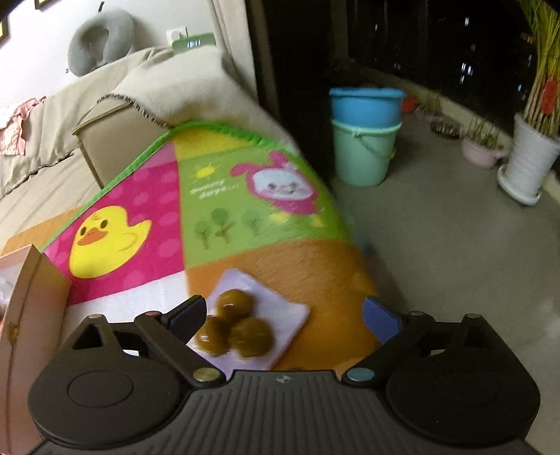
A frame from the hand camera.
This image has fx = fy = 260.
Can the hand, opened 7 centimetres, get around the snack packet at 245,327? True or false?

True

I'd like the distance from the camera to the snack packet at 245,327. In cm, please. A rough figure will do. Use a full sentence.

The photo places the snack packet at 245,327 at a depth of 15 centimetres.

